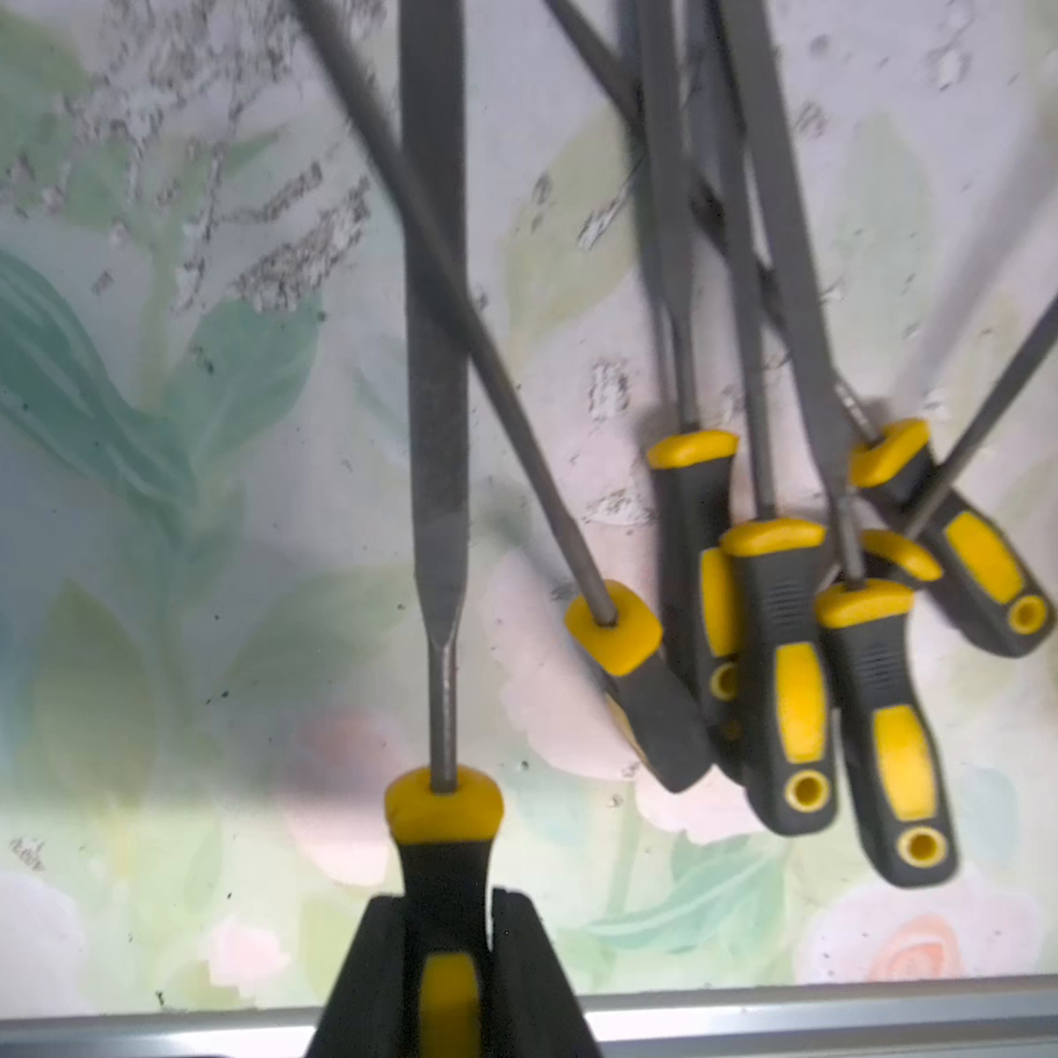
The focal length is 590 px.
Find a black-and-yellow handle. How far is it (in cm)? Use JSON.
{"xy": [897, 787], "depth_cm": 11.6}
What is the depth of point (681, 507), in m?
0.12
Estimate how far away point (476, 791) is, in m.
0.09
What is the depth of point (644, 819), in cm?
14.6
